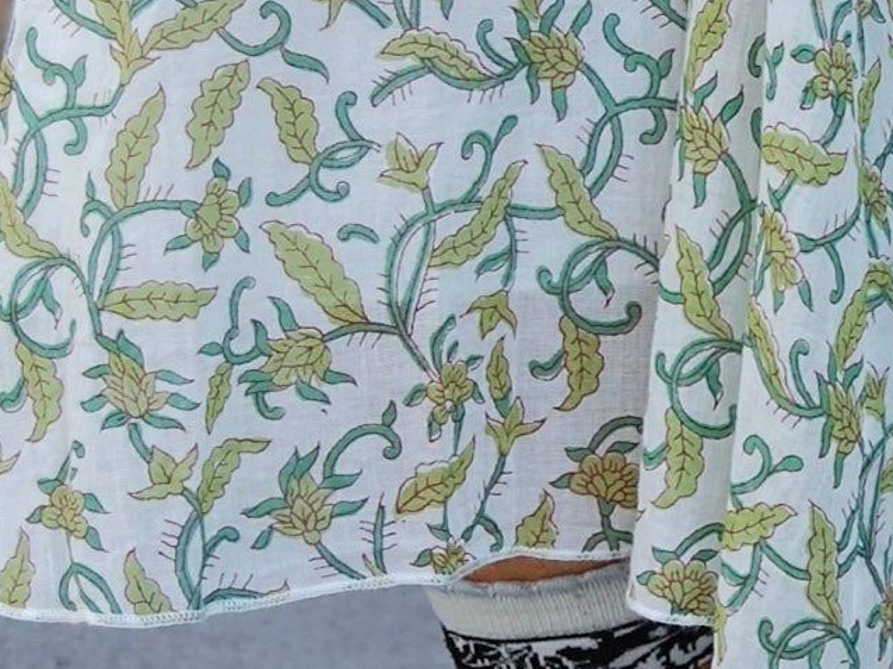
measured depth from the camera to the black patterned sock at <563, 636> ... 1.100 m
